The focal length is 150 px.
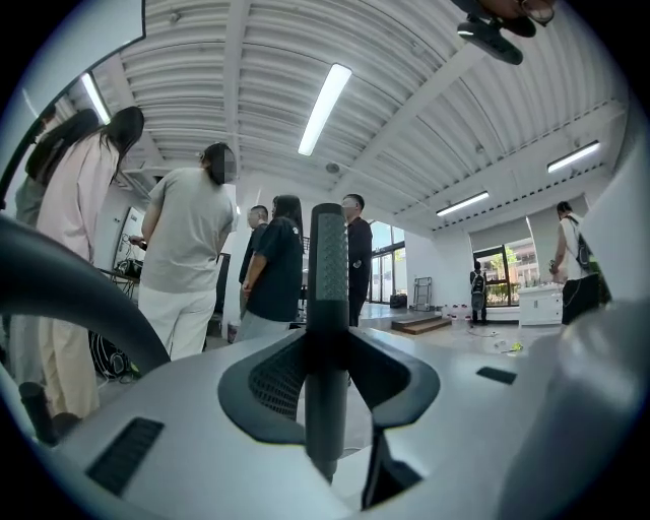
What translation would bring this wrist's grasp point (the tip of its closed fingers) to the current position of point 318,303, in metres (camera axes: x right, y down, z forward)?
(-0.013, -0.022, -0.010)

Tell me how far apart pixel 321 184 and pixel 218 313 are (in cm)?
290.5

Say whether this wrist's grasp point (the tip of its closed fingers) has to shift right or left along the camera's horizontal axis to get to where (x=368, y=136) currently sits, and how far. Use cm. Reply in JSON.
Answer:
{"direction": "right", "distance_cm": 55.1}

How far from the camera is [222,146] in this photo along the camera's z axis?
57.0 centimetres

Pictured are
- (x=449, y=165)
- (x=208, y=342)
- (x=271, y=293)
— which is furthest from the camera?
(x=449, y=165)

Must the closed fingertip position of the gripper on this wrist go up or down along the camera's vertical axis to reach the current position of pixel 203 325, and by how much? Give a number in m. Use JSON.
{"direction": "down", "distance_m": 0.257}

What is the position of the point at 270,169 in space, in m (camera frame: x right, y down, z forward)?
(-0.970, -1.543, 2.407)

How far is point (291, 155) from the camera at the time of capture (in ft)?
6.976

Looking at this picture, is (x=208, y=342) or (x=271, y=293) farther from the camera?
(x=208, y=342)

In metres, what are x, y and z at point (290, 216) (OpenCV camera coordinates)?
(-0.218, -0.250, 0.933)

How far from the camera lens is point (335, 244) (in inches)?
4.20

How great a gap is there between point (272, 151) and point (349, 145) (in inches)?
45.94

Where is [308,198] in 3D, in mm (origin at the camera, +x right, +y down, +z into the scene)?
(-337, -1115, 2828)

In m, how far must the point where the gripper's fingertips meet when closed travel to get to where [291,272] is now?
0.733

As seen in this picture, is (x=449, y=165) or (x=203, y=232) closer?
(x=203, y=232)

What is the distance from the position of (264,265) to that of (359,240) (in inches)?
26.79

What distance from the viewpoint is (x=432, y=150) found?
1.685 meters

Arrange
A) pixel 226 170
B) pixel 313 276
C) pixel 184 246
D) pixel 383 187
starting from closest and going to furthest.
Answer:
pixel 313 276, pixel 184 246, pixel 226 170, pixel 383 187

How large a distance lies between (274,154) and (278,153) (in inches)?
3.05

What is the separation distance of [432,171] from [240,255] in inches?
132.59

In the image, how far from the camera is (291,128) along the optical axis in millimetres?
1634

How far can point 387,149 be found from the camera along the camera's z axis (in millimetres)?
1845

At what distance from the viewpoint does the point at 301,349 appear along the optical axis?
0.293 feet

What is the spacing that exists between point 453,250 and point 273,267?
484.0cm

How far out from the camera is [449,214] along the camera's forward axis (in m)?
3.283

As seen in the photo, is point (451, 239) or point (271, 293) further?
point (451, 239)

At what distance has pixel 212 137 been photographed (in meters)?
1.611
